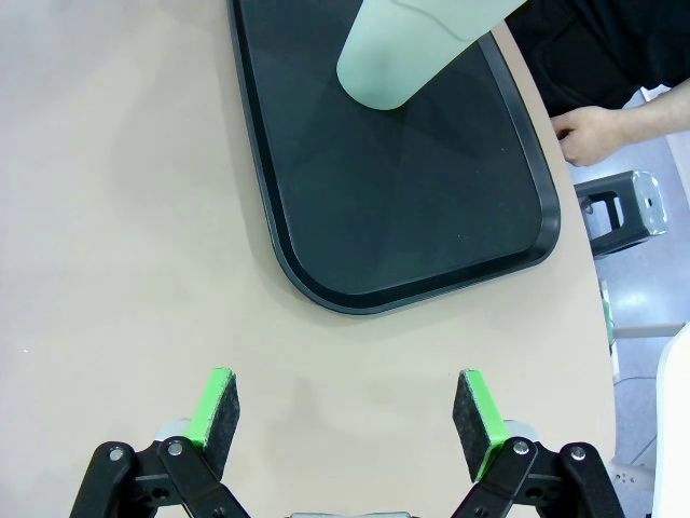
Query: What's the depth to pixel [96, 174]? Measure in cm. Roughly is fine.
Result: Depth: 23 cm.
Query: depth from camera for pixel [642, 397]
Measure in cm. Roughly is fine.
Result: Estimated at 152 cm.
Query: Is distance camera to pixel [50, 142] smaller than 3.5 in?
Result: nope
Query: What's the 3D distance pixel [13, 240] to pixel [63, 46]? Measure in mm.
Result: approx 168 mm
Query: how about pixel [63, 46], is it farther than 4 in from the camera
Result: yep
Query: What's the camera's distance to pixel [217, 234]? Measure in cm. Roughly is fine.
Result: About 25 cm.
